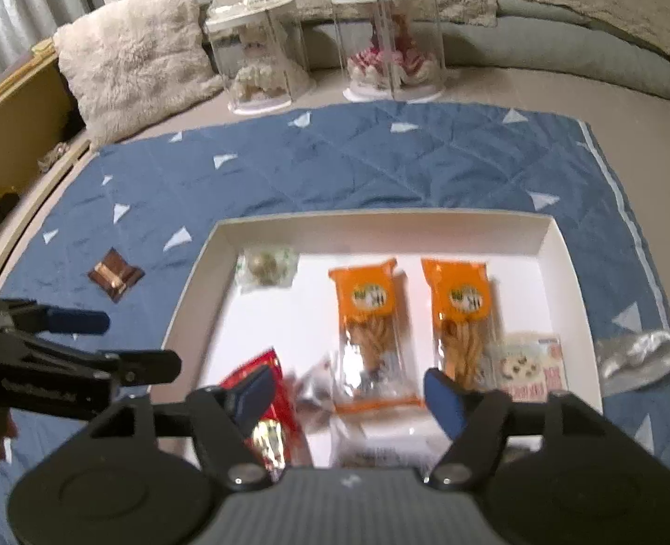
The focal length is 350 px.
Along the camera's viewing axis, the point at (x=508, y=83) is 60 centimeters out.
Looking through the camera, the point at (x=445, y=39) is about 65 centimeters away.
From where the picture was taken, the point at (x=573, y=321) is about 22 centimeters away.
Between the point at (x=158, y=163) and the point at (x=198, y=248), the one more in the foreground is the point at (x=198, y=248).
In the comparison between the point at (x=377, y=192) and the point at (x=434, y=445), the closer to the camera is the point at (x=434, y=445).
